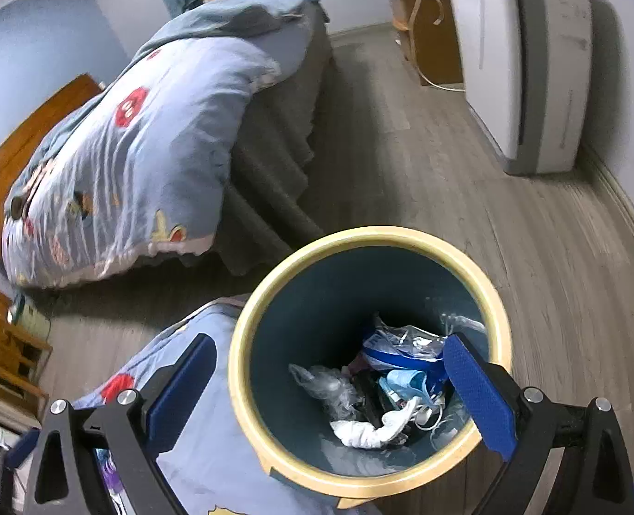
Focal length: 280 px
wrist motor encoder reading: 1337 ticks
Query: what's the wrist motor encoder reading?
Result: the wrist motor encoder reads 1337 ticks.
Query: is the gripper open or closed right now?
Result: it's open
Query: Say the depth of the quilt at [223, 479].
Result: 21.6 cm
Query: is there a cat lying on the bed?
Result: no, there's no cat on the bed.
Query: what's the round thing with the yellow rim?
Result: a trash bin
